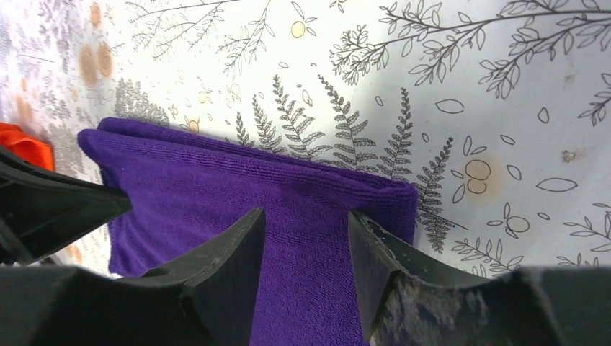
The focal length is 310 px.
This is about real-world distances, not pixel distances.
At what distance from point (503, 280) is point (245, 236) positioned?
0.266ft

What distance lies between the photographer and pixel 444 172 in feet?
0.419

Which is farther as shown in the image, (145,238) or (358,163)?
(145,238)

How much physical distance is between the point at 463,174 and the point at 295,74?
3.68 inches

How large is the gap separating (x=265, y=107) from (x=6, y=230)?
0.697ft

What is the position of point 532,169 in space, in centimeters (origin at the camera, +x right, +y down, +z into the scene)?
(8.0, -0.3, 11.0)

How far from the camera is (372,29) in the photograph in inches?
5.28

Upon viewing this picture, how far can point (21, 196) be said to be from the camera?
230 millimetres

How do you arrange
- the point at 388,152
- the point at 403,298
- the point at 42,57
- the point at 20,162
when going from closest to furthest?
1. the point at 403,298
2. the point at 388,152
3. the point at 20,162
4. the point at 42,57

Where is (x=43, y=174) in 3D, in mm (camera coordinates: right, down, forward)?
(-210, -2, 245)

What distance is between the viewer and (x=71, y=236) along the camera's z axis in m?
0.255

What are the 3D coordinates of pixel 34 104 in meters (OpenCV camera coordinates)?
(-0.367, -0.098, 0.415)

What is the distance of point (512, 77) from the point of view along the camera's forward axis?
109 millimetres

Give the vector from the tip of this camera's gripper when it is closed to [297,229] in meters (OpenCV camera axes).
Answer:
(-0.005, 0.012, 0.024)

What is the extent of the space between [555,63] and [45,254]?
33.9 cm

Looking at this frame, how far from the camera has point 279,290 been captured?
18.9 centimetres

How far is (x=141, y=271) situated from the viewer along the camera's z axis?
0.287 meters

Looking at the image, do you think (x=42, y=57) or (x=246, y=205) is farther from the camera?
(x=42, y=57)

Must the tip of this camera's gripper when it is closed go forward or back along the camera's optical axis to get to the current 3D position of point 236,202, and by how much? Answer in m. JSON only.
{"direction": "forward", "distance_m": 0.048}

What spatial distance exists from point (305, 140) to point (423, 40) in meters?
0.072

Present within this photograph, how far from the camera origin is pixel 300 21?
0.505 ft

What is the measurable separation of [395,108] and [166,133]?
0.172m

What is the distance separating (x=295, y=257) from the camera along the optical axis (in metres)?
0.178

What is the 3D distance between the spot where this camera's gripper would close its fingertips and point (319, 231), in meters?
0.021

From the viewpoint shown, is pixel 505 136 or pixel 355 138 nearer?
pixel 505 136

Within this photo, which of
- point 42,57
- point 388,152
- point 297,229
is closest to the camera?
point 388,152

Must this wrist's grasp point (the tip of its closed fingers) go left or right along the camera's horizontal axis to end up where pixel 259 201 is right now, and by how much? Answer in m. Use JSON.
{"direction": "left", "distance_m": 0.028}
